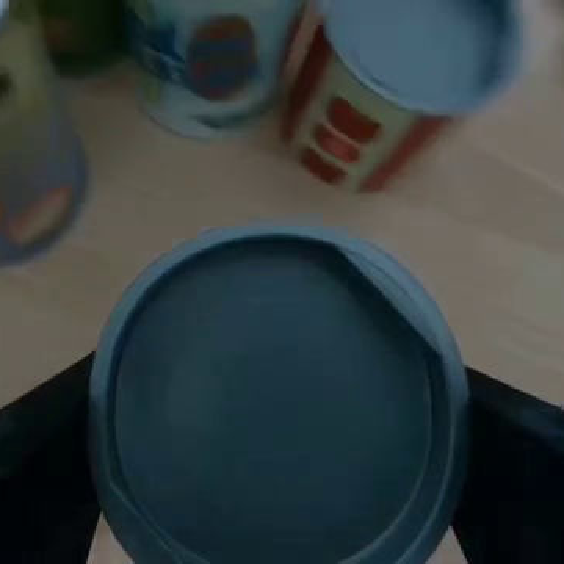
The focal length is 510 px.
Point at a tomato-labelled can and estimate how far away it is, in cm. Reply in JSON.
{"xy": [408, 63], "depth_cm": 15.4}
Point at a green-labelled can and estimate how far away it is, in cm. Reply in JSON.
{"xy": [99, 41], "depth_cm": 18.4}
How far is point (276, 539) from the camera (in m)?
0.08
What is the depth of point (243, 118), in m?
0.19
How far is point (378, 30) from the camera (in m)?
0.16
